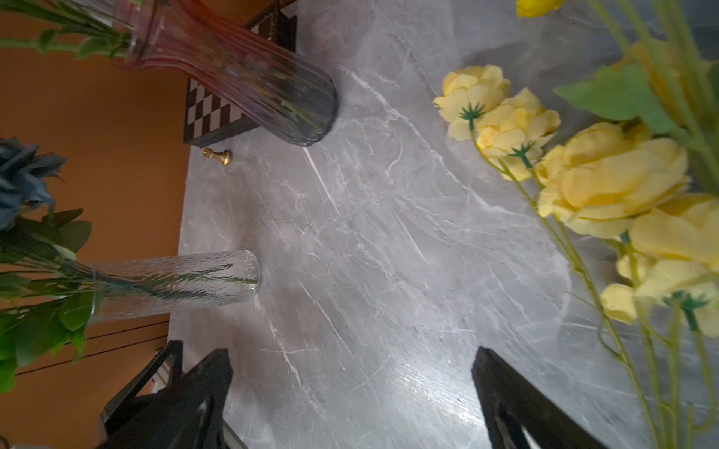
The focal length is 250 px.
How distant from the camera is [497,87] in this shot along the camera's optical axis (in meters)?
0.213

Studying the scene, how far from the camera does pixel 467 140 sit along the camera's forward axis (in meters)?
0.250

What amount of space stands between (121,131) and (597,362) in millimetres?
833

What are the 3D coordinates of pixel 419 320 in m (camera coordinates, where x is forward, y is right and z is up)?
(0.264, 0.071, -0.099)

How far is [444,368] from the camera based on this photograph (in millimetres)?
246

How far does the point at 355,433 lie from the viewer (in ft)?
0.980

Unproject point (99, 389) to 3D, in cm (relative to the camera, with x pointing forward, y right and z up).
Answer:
(59.0, -59.0, -37.3)

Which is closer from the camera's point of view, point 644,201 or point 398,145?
point 644,201

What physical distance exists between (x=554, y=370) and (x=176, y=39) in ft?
1.311

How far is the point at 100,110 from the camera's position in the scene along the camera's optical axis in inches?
20.88

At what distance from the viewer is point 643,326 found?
0.548 ft

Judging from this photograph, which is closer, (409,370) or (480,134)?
(480,134)

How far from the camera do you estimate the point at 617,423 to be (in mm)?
178

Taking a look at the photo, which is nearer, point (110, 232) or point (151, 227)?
point (110, 232)

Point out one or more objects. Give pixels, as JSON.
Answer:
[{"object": "clear vase", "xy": [175, 280]}]

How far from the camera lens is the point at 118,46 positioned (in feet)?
0.614

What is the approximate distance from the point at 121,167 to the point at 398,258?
0.650 metres

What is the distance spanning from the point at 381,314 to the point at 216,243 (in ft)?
1.280
